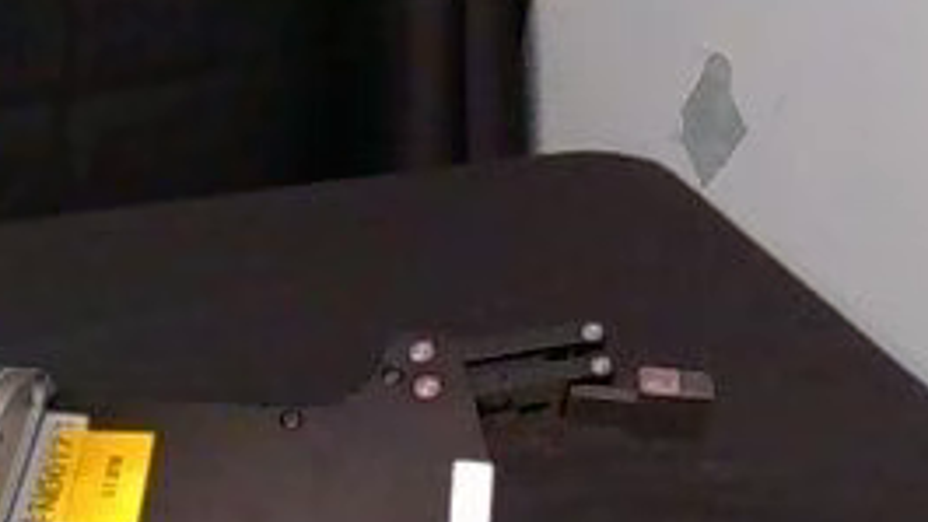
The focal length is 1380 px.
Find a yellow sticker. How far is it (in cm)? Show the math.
Pixel: (103, 478)
Opposite edges: (38, 476), (145, 491)
Apparent span = sqrt((145 - 38)**2 + (491 - 476)**2) = 108 px
Actual span ~ 2.2 cm
Distance from the camera = focal length * actual span / apparent span = 1380 * 2.2 / 108 = 28.1 cm
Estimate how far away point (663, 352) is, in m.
0.619
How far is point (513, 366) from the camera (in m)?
0.333
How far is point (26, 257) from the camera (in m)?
0.692
